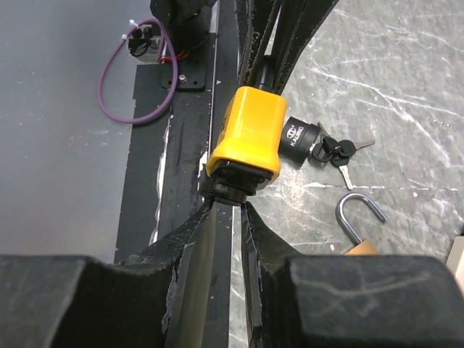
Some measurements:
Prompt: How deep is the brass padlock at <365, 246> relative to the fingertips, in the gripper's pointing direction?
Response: 80 millimeters.

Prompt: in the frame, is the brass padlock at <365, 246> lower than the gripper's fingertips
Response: Yes.

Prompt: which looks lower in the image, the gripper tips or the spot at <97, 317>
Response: The spot at <97, 317>.

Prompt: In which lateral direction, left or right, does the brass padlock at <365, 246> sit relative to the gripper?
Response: Right.

